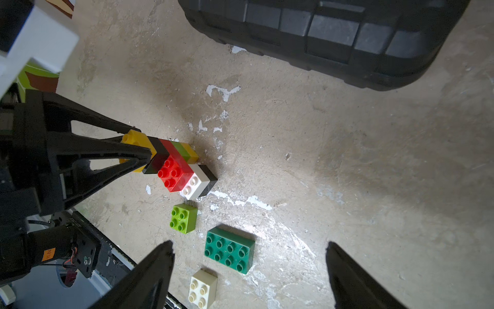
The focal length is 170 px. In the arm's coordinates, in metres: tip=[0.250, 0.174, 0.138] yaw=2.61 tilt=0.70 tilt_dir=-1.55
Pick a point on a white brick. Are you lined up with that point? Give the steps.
White brick: at (203, 288)
Where the gripper would land, going straight down: (289, 209)
Offset right in the picture ≈ -0.111 m
Offset up in the picture ≈ -0.101 m
Picture right, in the arm's axes = (cos(yaw), sin(yaw)) = (cos(2.61), sin(2.61)) = (-0.862, 0.507)
Picture up, in the arm's axes = (-sin(yaw), cos(yaw)) = (-0.507, -0.862)
Move = offset right × picture right + offset up × picture up = -0.111 × (-0.862, 0.507) + (-0.101) × (-0.507, -0.862) = (0.147, 0.031) m
New position = tip + move = (0.250, 0.174) + (0.147, 0.031) = (0.397, 0.205) m
Distance to move = √(0.147² + 0.031²) = 0.150 m
Lined up (within 0.02 m)? 0.150 ≥ 0.02, so no
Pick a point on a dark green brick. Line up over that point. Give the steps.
Dark green brick: at (229, 250)
Where the gripper would land, going straight down: (289, 209)
Offset right in the picture ≈ -0.072 m
Offset up in the picture ≈ -0.049 m
Picture right, in the arm's axes = (cos(yaw), sin(yaw)) = (cos(2.61), sin(2.61)) = (-0.862, 0.507)
Picture up, in the arm's axes = (-sin(yaw), cos(yaw)) = (-0.507, -0.862)
Move = offset right × picture right + offset up × picture up = -0.072 × (-0.862, 0.507) + (-0.049) × (-0.507, -0.862) = (0.087, 0.006) m
New position = tip + move = (0.250, 0.174) + (0.087, 0.006) = (0.337, 0.180) m
Distance to move = √(0.087² + 0.006²) = 0.087 m
Lined up before the move (within 0.02 m)? 0.087 ≥ 0.02, so no
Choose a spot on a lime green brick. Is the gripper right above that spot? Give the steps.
Lime green brick: at (183, 217)
Where the gripper would land, going straight down: (289, 209)
Offset right in the picture ≈ -0.146 m
Offset up in the picture ≈ -0.018 m
Picture right, in the arm's axes = (cos(yaw), sin(yaw)) = (cos(2.61), sin(2.61)) = (-0.862, 0.507)
Picture up, in the arm's axes = (-sin(yaw), cos(yaw)) = (-0.507, -0.862)
Move = offset right × picture right + offset up × picture up = -0.146 × (-0.862, 0.507) + (-0.018) × (-0.507, -0.862) = (0.135, -0.059) m
New position = tip + move = (0.250, 0.174) + (0.135, -0.059) = (0.385, 0.115) m
Distance to move = √(0.135² + (-0.059)²) = 0.147 m
Lined up (within 0.02 m)? 0.147 ≥ 0.02, so no
